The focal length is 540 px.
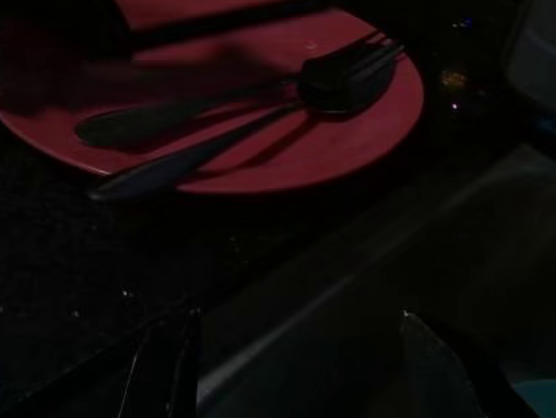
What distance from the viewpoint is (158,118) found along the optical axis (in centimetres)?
24.5

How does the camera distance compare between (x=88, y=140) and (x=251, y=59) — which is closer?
(x=88, y=140)

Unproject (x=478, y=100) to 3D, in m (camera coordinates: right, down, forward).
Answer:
(0.120, -0.065, 0.330)

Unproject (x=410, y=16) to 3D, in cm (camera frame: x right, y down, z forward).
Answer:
(9.7, -14.1, 40.7)

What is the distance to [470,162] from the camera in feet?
1.010

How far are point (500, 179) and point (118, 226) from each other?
8.87 inches

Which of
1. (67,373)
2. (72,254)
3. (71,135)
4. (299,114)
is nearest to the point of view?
(67,373)

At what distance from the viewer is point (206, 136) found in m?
0.247

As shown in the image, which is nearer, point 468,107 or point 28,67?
point 28,67

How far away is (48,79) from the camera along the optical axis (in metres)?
0.254

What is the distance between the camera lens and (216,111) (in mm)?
264

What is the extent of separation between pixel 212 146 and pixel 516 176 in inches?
7.67

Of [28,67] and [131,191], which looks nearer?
[131,191]

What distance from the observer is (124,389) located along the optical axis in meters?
0.079

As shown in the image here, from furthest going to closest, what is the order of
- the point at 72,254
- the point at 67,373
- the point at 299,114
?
the point at 299,114 > the point at 72,254 > the point at 67,373

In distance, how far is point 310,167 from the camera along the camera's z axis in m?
0.233

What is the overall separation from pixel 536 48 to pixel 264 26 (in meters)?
0.158

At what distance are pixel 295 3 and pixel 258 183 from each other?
17.8 centimetres

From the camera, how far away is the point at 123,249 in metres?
0.195

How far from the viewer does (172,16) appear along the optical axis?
0.324m

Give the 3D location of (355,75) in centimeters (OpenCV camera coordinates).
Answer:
(4.0, -7.0, 28.7)

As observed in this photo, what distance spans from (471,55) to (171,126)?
0.230m

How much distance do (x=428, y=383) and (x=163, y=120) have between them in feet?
0.603
